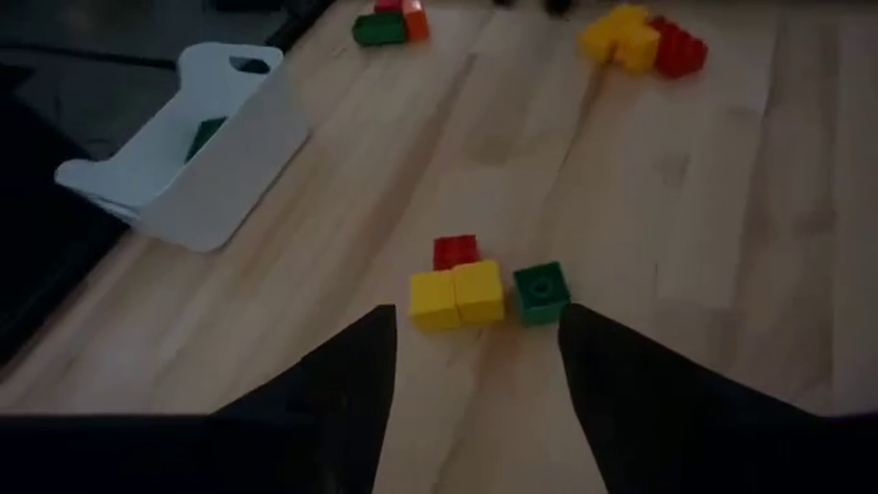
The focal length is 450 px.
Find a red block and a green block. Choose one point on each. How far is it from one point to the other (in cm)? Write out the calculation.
Red block: at (456, 249), depth ≈ 32.1 cm
Green block: at (541, 287), depth ≈ 29.1 cm
Gap in the image plane ≈ 6.0 cm
Depth gap = 32.1 − 29.1 = 3.0 cm
Distance = √(gap in the image plane² + depth gap²) = √(6.0² + 3.0²) = 6.7 cm
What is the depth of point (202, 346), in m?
0.35
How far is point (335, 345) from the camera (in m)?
0.08
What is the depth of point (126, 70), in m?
2.61
